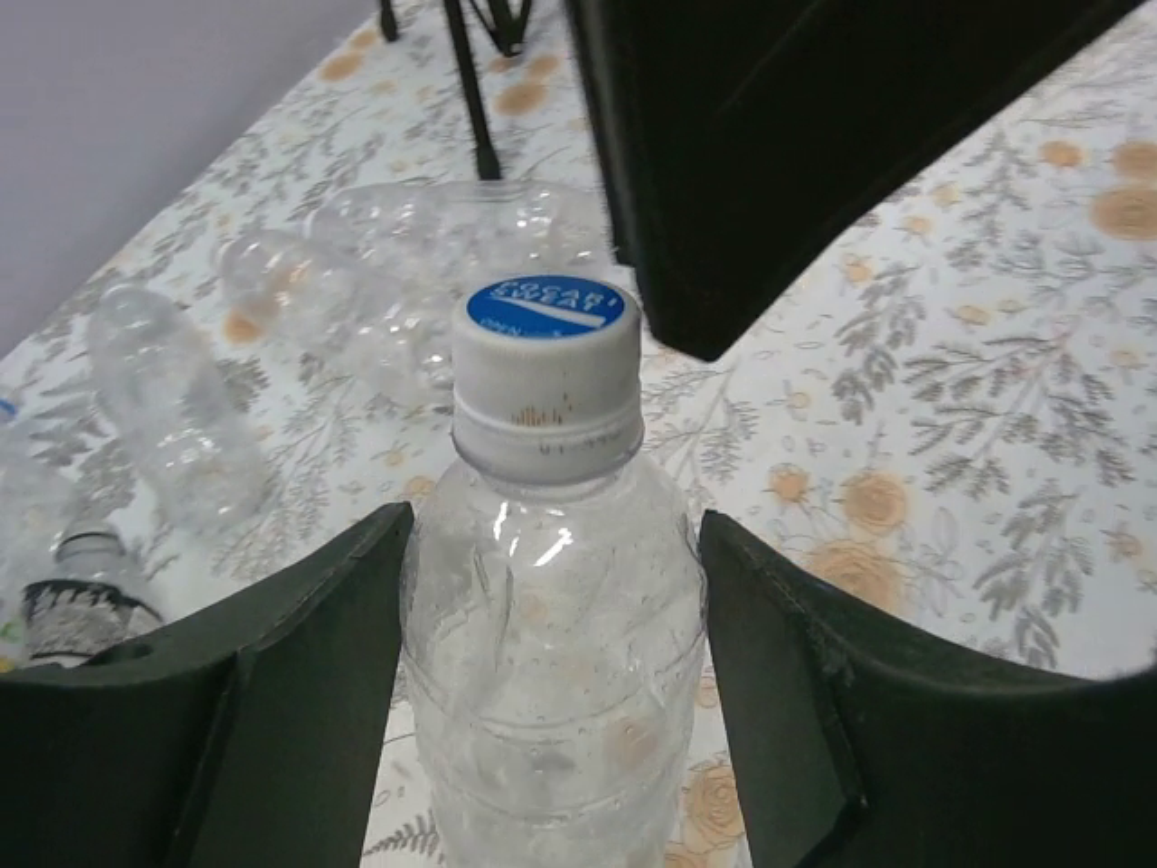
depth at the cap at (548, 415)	4.0 in.
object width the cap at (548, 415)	1.1 in.
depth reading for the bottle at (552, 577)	4.4 in.
